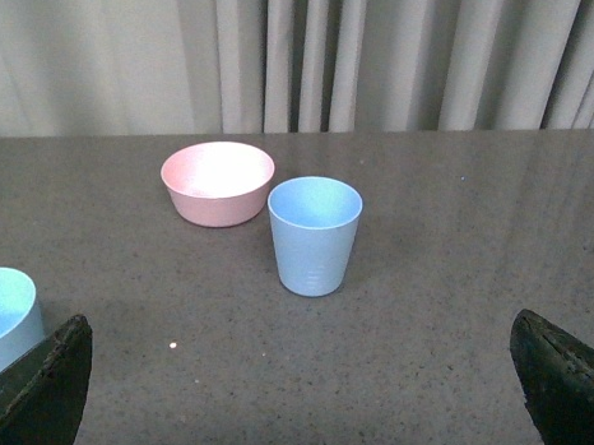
Question: How far ahead of the fingertips is the cup at (x=315, y=232), measured along the gripper's pointing direction?
Answer: 25.2 cm.

Question: The gripper must shift which way to line up with the cup at (x=315, y=232), left or right?
Answer: Right.

